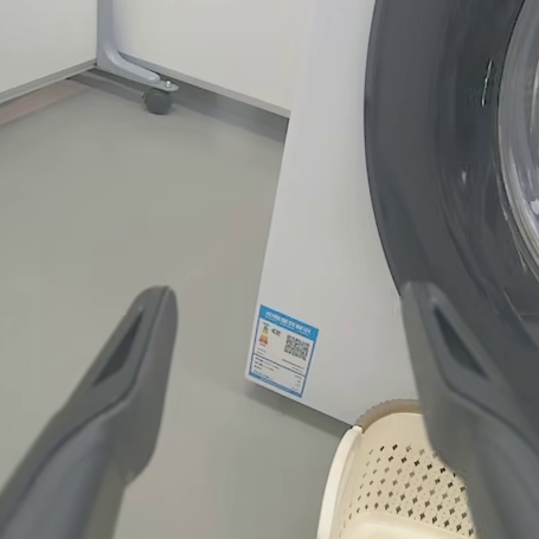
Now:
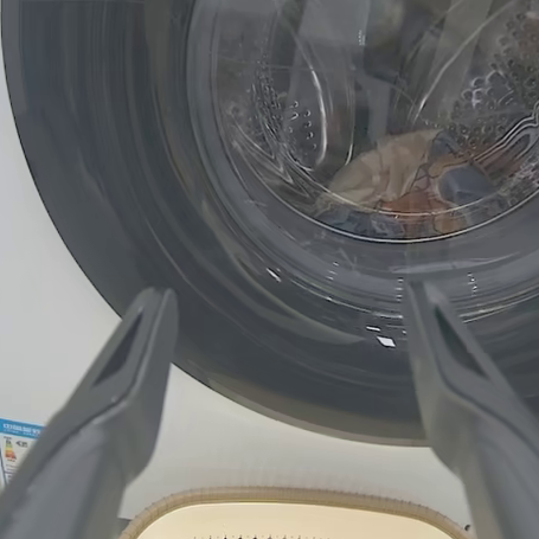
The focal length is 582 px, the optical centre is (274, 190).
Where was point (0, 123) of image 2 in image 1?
[347, 50]
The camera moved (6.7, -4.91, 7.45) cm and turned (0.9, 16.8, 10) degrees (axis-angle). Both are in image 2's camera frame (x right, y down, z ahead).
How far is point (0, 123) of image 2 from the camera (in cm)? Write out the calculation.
Same point in image 1: (347, 50)
Lens distortion: small
With the camera's turn undone = (347, 50) rotated by (-0.9, -16.8, -10) degrees = (151, 62)
Shift in x = 151 - 0 = 151 px
Pixels from centre = 151 - 274 = -123 px
Depth = (focal length · move right - pixels from centre · move ahead) / shift = (582 · 6.7 - (-123) · 7.45) / 151 = (3899.4 - (-916.35)) / 151 = 4815.75 / 151 = 31.9 cm
